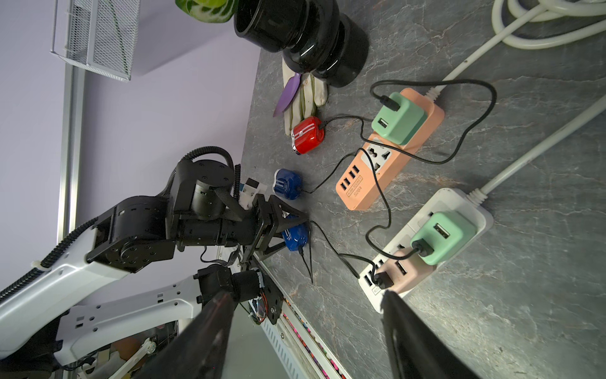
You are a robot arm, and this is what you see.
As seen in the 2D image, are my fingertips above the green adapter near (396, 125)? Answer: no
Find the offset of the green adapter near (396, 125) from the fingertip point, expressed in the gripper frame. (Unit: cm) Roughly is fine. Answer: 9 cm right, then 4 cm up, then 15 cm forward
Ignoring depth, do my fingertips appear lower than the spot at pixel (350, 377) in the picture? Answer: no
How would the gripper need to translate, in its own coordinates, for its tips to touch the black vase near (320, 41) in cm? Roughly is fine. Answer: 2 cm right, then 12 cm up, then 27 cm forward
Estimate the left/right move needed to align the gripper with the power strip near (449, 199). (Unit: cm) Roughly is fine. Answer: 14 cm right
